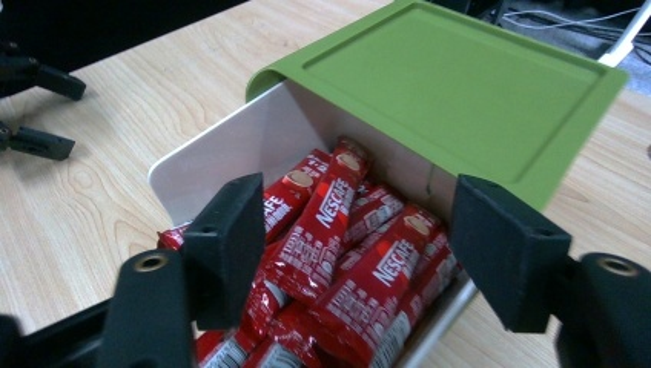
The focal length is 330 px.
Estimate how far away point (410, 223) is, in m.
0.183
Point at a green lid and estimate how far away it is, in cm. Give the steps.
Location: (492, 101)
Edge pixels: (319, 41), (582, 141)
Size in pixels = √((582 − 319)² + (141 − 41)²) = 281 px
Physical size ≈ 13.6 cm
Distance from the camera = focal length × physical size / size in pixels = 330 × 13.6 / 281 = 16.0 cm
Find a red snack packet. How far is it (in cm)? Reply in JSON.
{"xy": [300, 269], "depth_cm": 12.5}
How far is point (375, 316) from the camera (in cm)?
11.8
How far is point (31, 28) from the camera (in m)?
0.475
